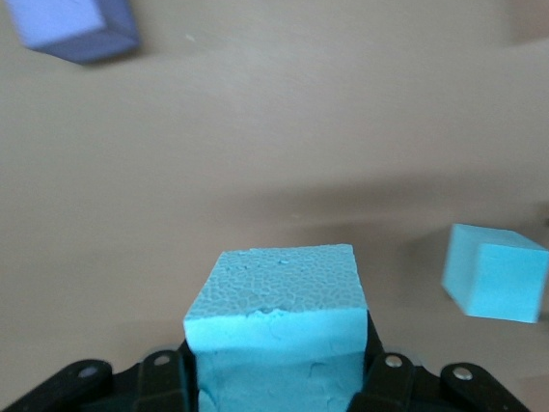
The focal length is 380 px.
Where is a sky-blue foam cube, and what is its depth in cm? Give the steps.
Position in the image: (496, 271)
Opposite edges: (446, 264), (544, 283)
Apparent size = √((544 − 446)² + (283 − 264)²) = 100 px
Actual size ≈ 8.1 cm
Distance = focal length × actual size / apparent size = 380 × 8.1 / 100 = 30.8 cm
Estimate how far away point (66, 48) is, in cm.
27.1
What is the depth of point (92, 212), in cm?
34.1
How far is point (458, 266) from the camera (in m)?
0.33
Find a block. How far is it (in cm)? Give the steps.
Position in the image: (277, 319)
Opposite edges: (184, 328), (367, 328)
Apparent size = 367 − 184 = 183 px
Actual size ≈ 5.8 cm
Distance = focal length × actual size / apparent size = 380 × 5.8 / 183 = 12.0 cm
